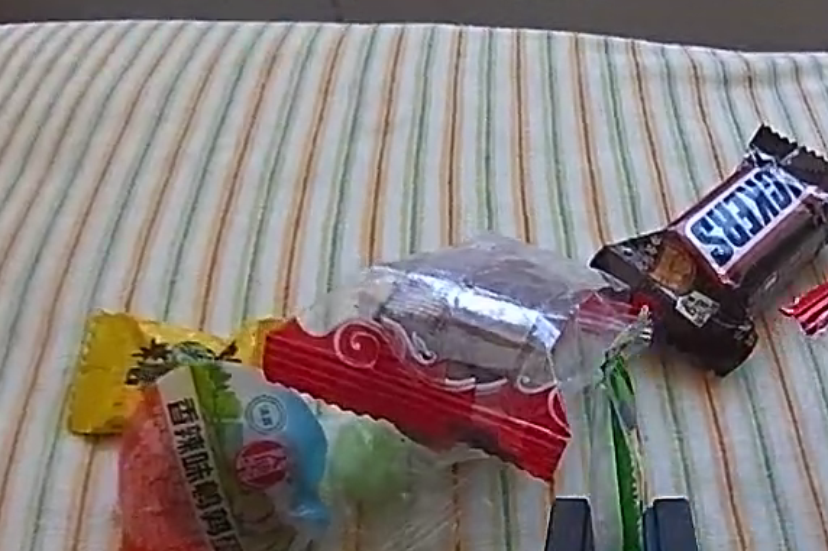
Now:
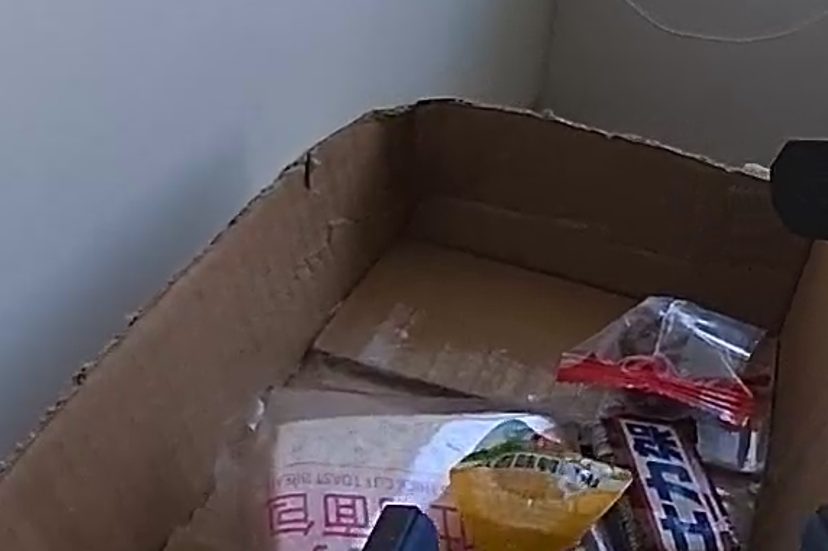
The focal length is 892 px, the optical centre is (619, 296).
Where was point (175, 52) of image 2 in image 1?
out of view
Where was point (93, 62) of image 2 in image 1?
out of view
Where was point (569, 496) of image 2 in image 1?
out of view
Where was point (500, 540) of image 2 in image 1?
out of view
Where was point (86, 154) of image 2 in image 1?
out of view
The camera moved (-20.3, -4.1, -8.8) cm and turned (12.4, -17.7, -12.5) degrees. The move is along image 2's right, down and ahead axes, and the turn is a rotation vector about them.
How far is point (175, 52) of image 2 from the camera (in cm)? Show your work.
In image 1: out of view, so can't triangulate
Depth by eye ≈ 24.9 cm
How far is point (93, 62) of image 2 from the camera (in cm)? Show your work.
In image 1: out of view, so can't triangulate
Depth by eye ≈ 21.0 cm
